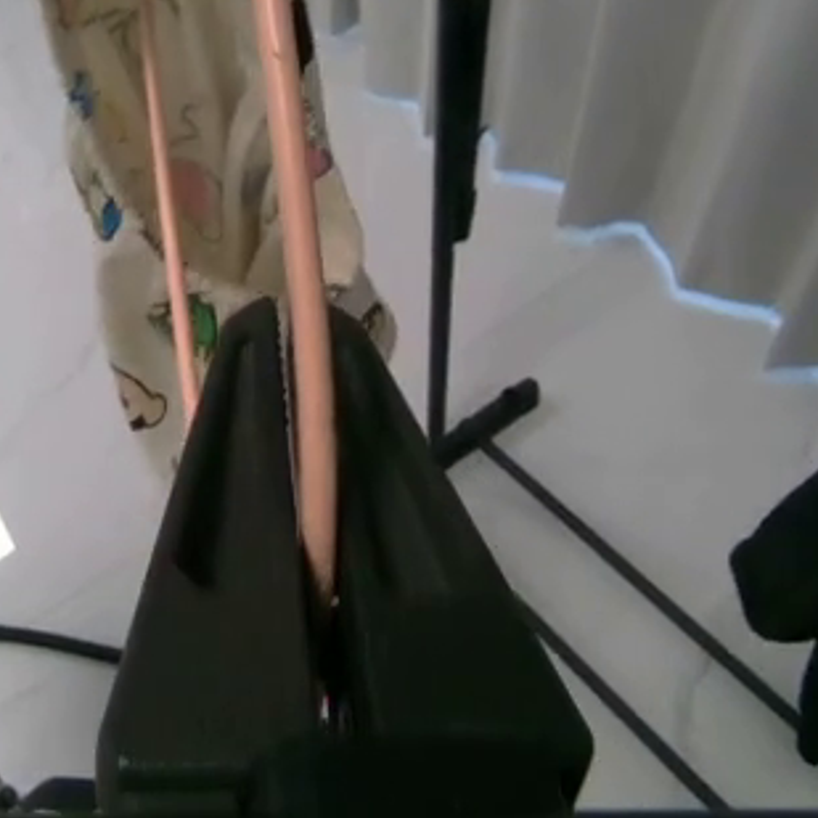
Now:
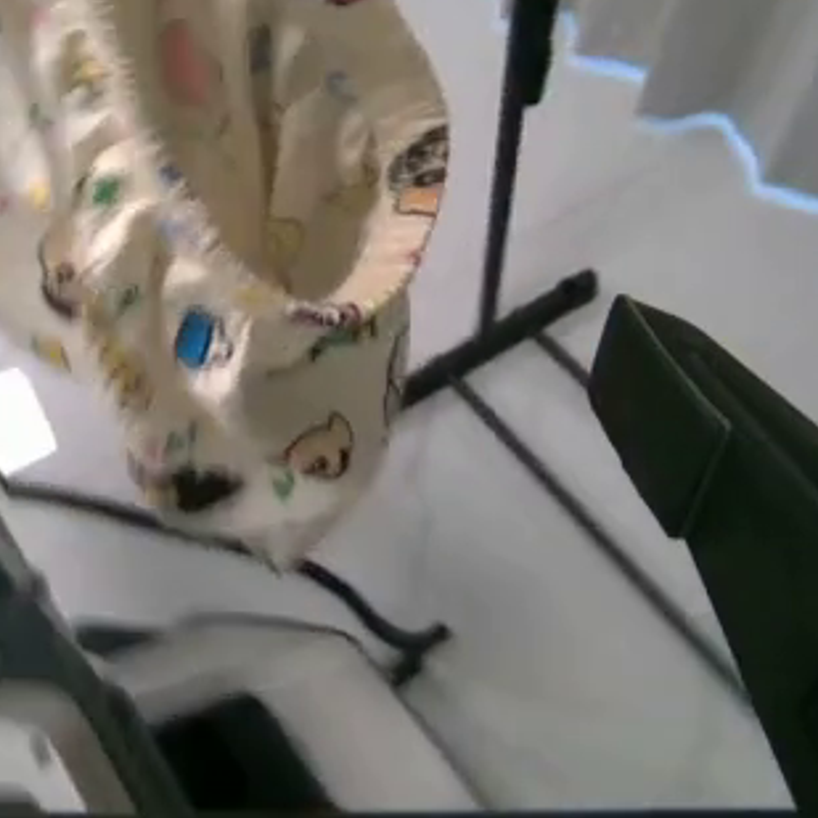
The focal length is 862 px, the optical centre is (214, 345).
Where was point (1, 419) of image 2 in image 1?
out of view
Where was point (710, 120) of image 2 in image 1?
[627, 229]
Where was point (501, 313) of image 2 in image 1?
[449, 426]
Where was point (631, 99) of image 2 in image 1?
[552, 210]
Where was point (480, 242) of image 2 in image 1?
[423, 354]
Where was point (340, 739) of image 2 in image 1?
out of view
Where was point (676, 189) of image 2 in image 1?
[602, 296]
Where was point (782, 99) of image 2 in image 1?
[691, 212]
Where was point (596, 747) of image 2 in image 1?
out of view
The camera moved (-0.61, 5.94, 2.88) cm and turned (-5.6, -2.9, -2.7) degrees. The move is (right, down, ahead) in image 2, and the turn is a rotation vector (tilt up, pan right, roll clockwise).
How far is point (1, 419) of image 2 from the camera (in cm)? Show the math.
Same point in image 1: out of view, so can't triangulate
Depth by eye: about 133.0 cm
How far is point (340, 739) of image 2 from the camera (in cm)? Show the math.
Same point in image 1: out of view, so can't triangulate
Depth by eye: about 77.2 cm
